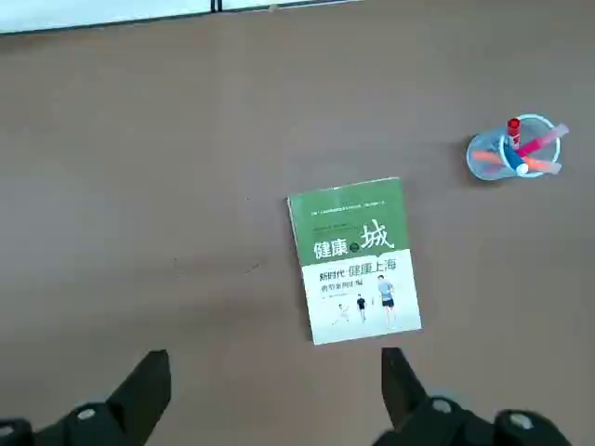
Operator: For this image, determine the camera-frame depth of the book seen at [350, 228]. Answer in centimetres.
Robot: 55.8
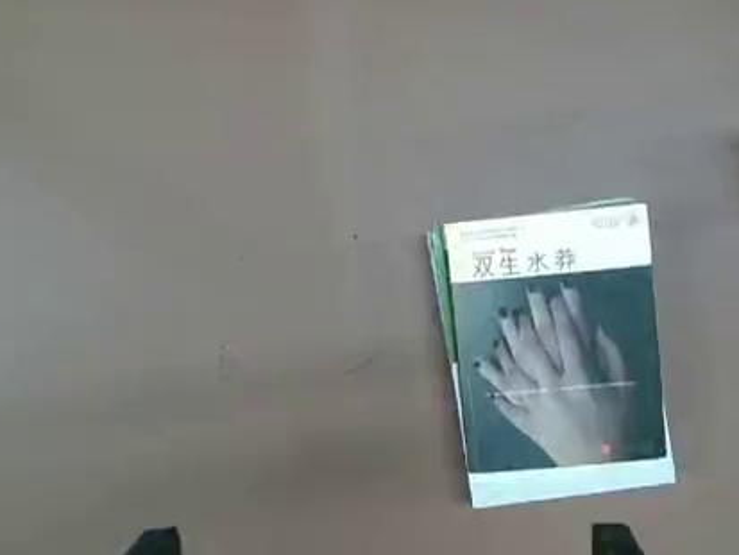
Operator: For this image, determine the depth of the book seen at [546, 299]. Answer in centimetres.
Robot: 57.1
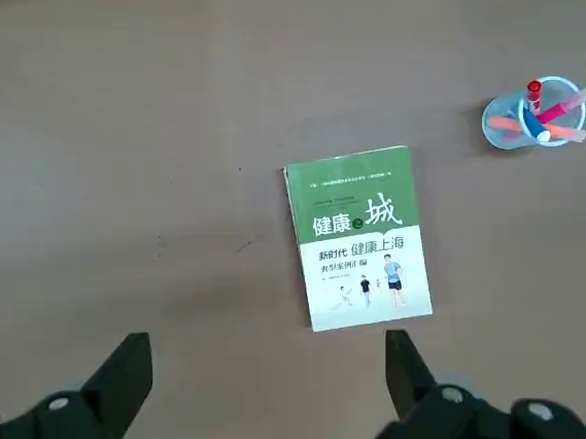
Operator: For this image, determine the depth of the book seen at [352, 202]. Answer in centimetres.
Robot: 55.8
